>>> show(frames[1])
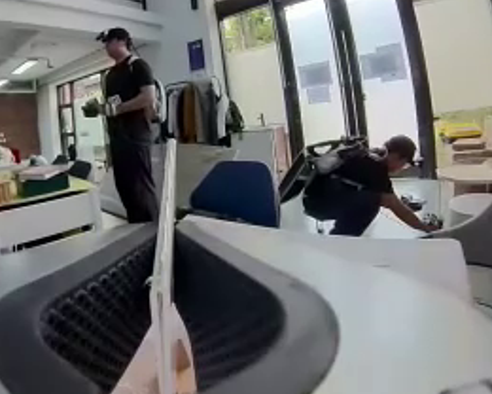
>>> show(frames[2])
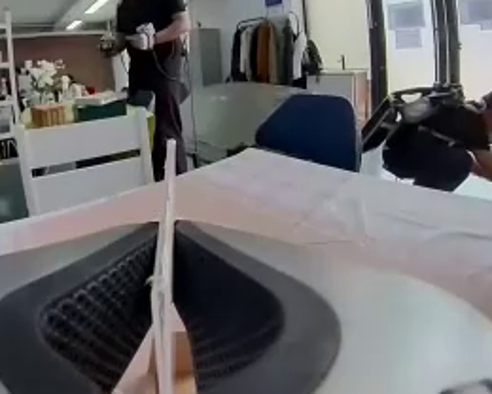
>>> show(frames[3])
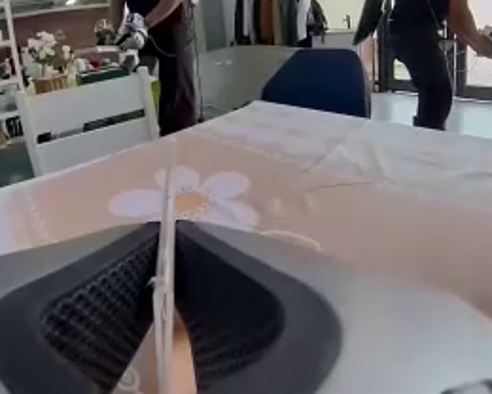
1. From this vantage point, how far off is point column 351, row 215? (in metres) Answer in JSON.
{"result_m": 0.32}
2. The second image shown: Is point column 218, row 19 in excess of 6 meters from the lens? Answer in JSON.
{"result": false}
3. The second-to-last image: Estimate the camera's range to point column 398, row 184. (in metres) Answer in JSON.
{"result_m": 0.54}
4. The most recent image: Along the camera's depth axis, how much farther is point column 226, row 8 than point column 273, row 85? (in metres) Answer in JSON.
{"result_m": 2.67}
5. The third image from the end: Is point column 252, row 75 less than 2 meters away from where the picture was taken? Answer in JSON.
{"result": false}
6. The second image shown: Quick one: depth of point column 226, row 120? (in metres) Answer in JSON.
{"result_m": 3.26}
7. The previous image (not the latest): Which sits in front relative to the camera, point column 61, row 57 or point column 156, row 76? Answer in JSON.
{"result": "point column 156, row 76"}
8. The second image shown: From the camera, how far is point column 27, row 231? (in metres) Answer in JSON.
{"result_m": 0.37}
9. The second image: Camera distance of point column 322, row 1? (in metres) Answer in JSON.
{"result_m": 3.15}
